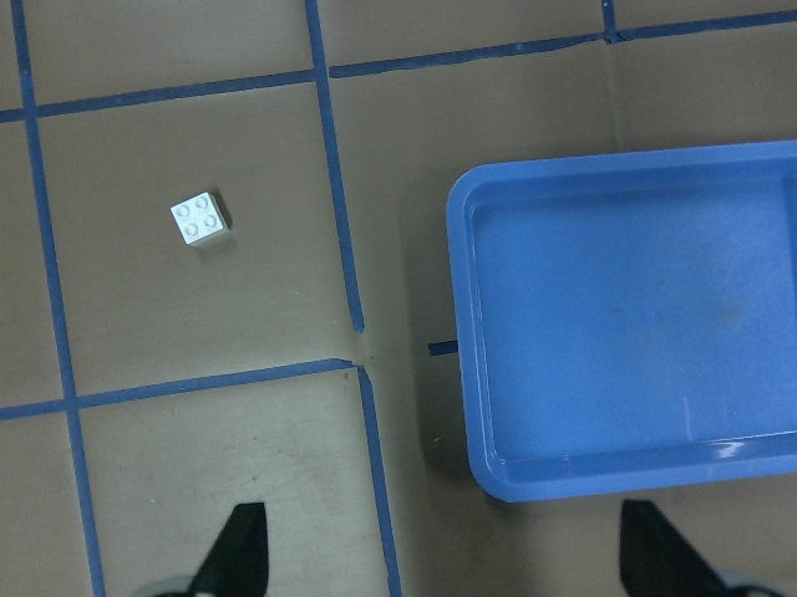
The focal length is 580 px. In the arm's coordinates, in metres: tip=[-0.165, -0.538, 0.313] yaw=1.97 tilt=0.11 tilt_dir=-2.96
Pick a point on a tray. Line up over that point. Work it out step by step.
Tray: pixel (624, 280)
Spot straight below the gripper: (408, 370)
Gap right in the image ≈ 0.182 m
Gap up in the image ≈ 0.073 m
Image right, in the arm's axes = (cos(yaw), sin(yaw)) = (cos(1.97), sin(1.97)) = (-0.389, 0.921)
Image up, in the arm's axes = (-sin(yaw), cos(yaw)) = (-0.921, -0.389)
Move = gap right × image right + gap up × image up = 0.182 × (-0.389, 0.921) + 0.073 × (-0.921, -0.389) = (-0.138, 0.139) m
Target = tip + move = (-0.165, -0.538) + (-0.138, 0.139) = (-0.303, -0.399) m
Length of the move = √((-0.138)² + 0.139²) = 0.196 m
Lined up before the move (within 0.02 m)? 0.196 ≥ 0.02, so no
